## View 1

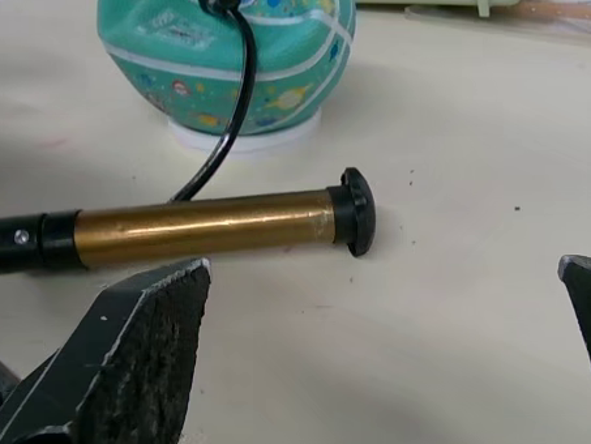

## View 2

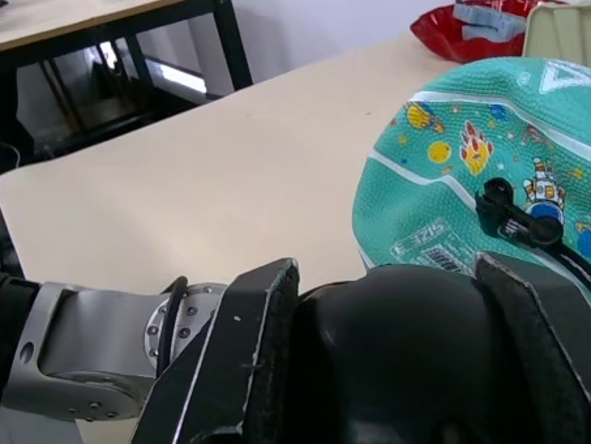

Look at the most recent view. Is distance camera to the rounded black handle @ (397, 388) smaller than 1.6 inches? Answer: no
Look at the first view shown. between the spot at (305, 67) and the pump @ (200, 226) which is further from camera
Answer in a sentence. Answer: Of the spot at (305, 67) and the pump @ (200, 226), the camera is farther from the spot at (305, 67).
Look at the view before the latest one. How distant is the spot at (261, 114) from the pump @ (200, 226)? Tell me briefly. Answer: The pump @ (200, 226) and the spot at (261, 114) are 4 inches apart.
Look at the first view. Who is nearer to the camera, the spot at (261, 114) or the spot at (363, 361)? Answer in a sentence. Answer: From the camera's viewpoint, the closer of the spot at (261, 114) and the spot at (363, 361) is the spot at (363, 361).
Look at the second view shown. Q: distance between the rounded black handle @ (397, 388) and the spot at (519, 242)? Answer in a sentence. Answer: The rounded black handle @ (397, 388) and the spot at (519, 242) sit about 7 inches from each other.
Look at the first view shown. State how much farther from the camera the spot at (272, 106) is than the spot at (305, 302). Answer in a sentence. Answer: How much farther the spot at (272, 106) is than the spot at (305, 302) from the camera: 3 inches.
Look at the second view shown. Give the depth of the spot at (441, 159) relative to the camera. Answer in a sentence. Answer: As far as I can tell, the spot at (441, 159) is 10 inches from the camera.
